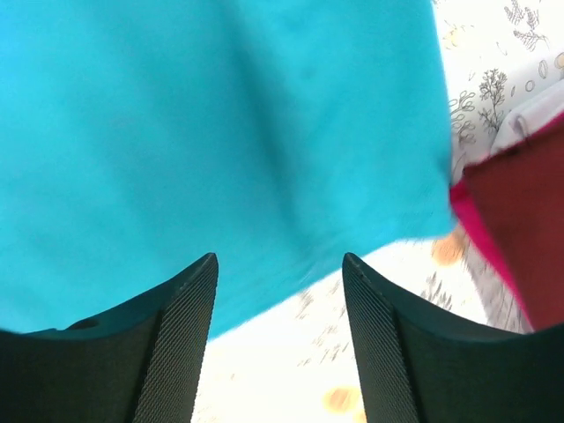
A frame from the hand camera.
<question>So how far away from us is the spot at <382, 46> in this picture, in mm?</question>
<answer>191 mm</answer>
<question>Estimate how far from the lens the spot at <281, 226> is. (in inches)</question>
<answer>8.7 in</answer>
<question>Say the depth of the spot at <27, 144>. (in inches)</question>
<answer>7.1 in</answer>
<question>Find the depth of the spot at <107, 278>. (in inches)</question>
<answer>8.6 in</answer>
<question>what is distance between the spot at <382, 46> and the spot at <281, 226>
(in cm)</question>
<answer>12.0 cm</answer>
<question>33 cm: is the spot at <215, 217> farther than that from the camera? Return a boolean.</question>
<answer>False</answer>
